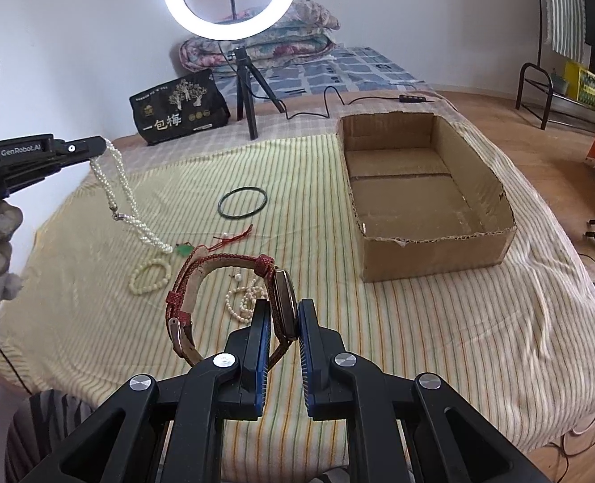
How far does pixel [440, 312] lie from the point of view of this shot? A rough figure will do.
23 cm
How far does the camera sit from pixel [187, 216]? A rough figure will do.
38 cm
Please report the distance between the lens and pixel [327, 307]. A rough figure will do.
25 cm
What's the distance between pixel [259, 410] and pixel [187, 216]? A rough figure will do.
35 cm
